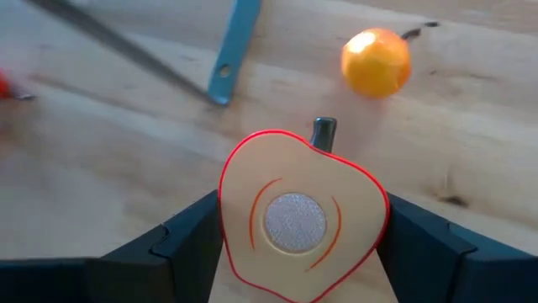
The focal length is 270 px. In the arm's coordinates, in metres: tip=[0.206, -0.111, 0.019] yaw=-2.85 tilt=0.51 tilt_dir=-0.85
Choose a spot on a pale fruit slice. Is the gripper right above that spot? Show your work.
Pale fruit slice: pixel (279, 169)
Going straight down, the gripper lands at: (300, 197)
Error right in the picture ≈ -0.003 m
Error up in the picture ≈ 0.010 m
Picture right, in the arm's axes = (cos(yaw), sin(yaw)) = (cos(-2.85), sin(-2.85)) = (-0.958, -0.287)
Picture up, in the arm's axes = (-sin(yaw), cos(yaw)) = (0.287, -0.958)
Move = error right × picture right + error up × picture up = -0.003 × (-0.958, -0.287) + 0.010 × (0.287, -0.958) = (0.006, -0.009) m
Target = tip + move = (0.206, -0.111) + (0.006, -0.009) = (0.212, -0.120) m
Distance to move = √(0.006² + (-0.009)²) = 0.011 m
Lined up (within 0.02 m)? 0.011 < 0.02, so yes
